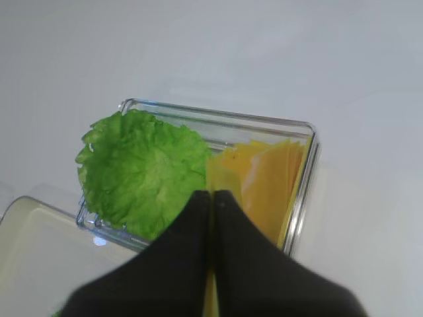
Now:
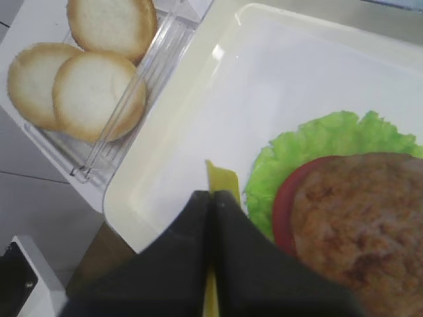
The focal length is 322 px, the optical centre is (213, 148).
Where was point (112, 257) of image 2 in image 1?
out of view
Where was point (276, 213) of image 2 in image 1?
out of view
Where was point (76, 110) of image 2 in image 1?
out of view
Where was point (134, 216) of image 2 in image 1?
out of view
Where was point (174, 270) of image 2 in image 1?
on the gripper
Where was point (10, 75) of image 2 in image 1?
out of view
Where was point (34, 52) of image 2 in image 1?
out of view
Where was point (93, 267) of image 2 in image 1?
out of view
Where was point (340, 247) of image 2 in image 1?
out of view
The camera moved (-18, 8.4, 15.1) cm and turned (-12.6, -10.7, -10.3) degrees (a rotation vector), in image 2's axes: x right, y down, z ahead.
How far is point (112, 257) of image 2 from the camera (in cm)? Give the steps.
Same point in image 1: out of view, so can't triangulate
Estimated depth ≈ 144.4 cm
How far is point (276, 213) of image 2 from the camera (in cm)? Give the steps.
Same point in image 1: out of view, so can't triangulate
Estimated depth ≈ 20.8 cm
